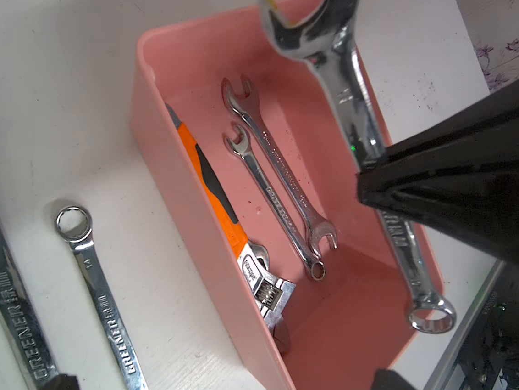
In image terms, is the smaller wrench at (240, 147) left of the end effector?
nope
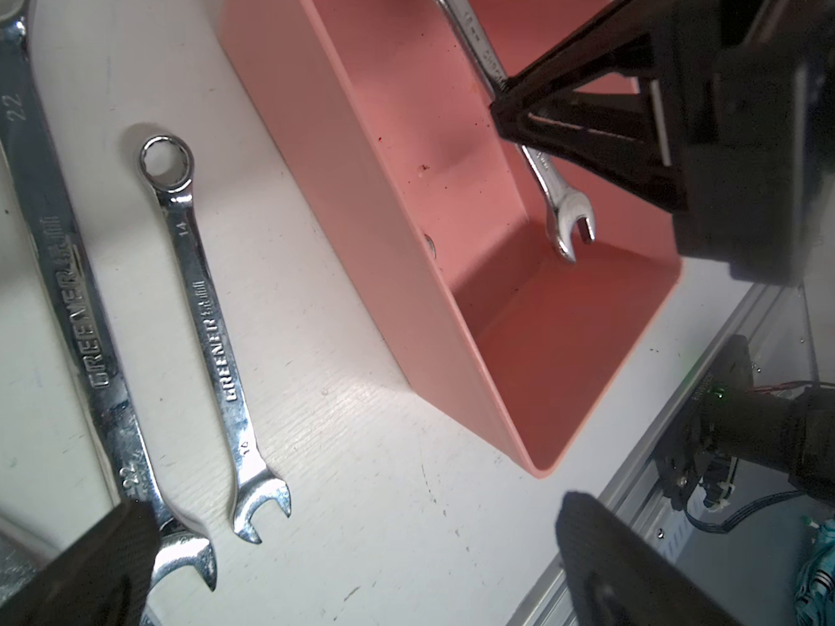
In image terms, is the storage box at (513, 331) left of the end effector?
nope
